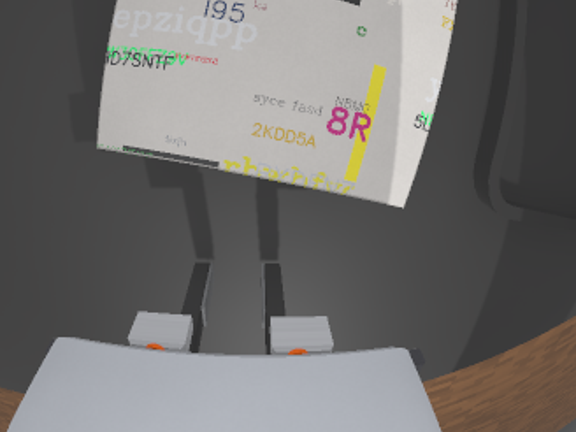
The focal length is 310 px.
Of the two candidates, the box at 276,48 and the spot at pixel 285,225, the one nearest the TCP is the spot at pixel 285,225.
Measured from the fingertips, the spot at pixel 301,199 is 0.037 m away.
